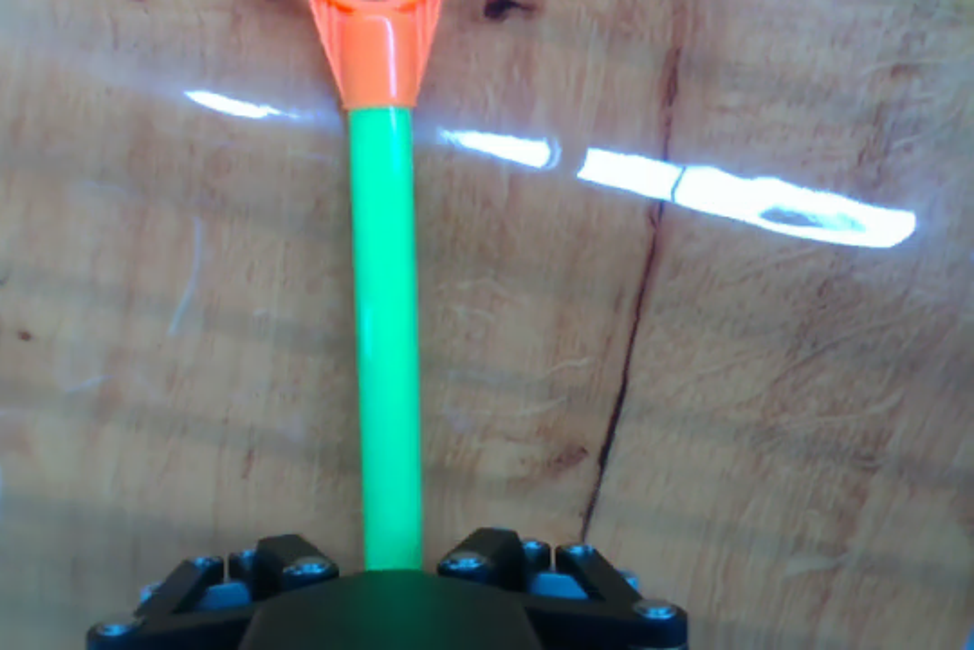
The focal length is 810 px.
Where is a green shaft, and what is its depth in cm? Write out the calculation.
Position in the image: (386, 363)
Endpoints: (358, 339), (418, 337)
Size in pixels = sqrt((418 - 358)^2 + (339 - 337)^2) = 60 px
Actual size ≈ 1.5 cm
Depth = focal length * actual size / size in pixels = 810 * 1.5 / 60 = 20.2 cm
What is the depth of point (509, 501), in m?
0.30
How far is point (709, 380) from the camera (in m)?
0.30
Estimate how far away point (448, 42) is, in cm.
26.3
